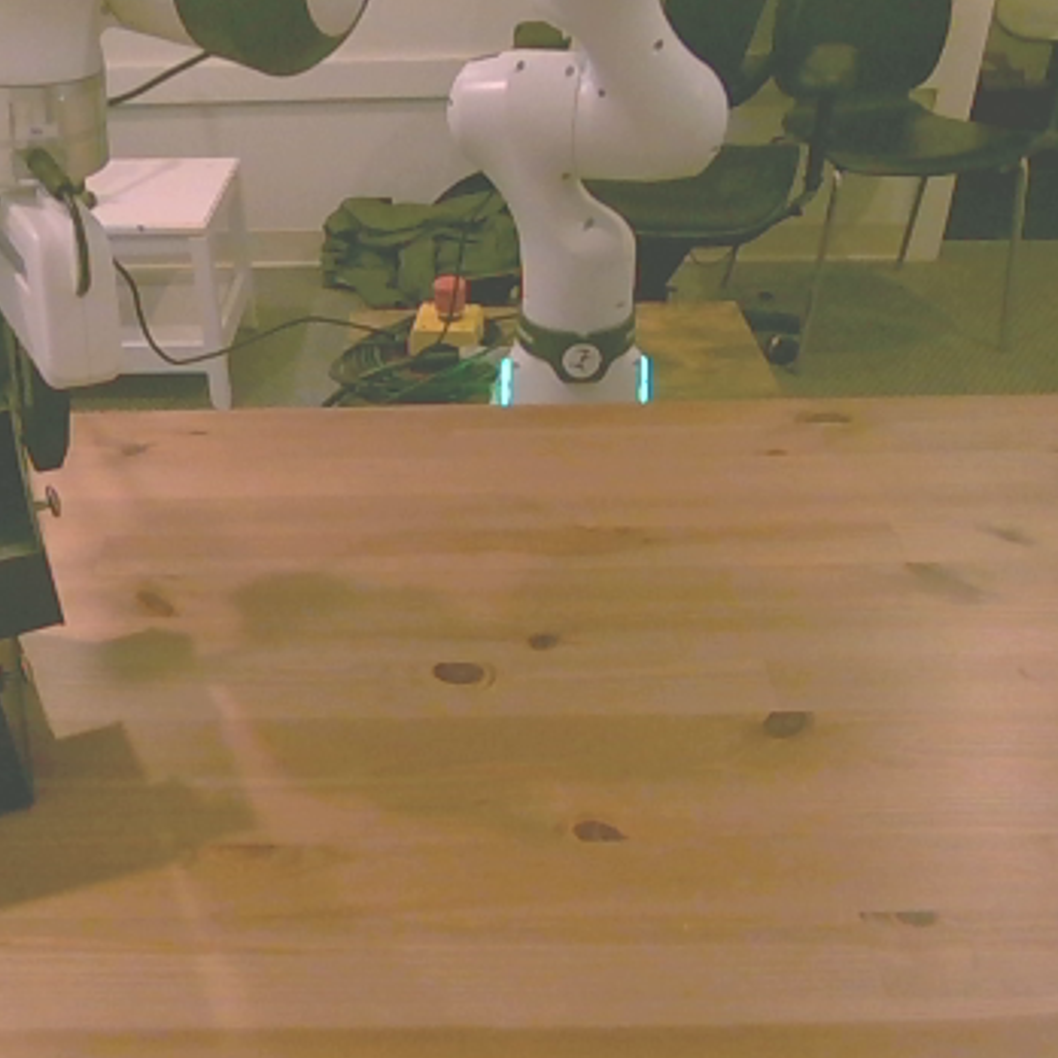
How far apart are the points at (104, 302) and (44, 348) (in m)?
0.034
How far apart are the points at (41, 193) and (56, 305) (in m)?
0.057
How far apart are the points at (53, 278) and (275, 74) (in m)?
0.145
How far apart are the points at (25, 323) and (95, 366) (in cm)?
4.2
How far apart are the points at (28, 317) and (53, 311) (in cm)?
2.9
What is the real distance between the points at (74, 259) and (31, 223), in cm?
2.7
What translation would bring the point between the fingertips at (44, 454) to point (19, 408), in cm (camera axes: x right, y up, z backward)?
-0.7, 2.4, 2.2
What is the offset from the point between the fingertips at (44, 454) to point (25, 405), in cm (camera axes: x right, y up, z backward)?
0.2, 2.5, 3.9
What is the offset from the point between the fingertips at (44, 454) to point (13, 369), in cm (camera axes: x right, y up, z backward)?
-0.7, 4.5, 3.2
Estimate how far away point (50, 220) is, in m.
0.524
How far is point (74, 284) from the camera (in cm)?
52.5
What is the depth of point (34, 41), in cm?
51.8
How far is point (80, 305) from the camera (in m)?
0.530
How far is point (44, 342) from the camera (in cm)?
53.2
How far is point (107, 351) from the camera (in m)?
0.546
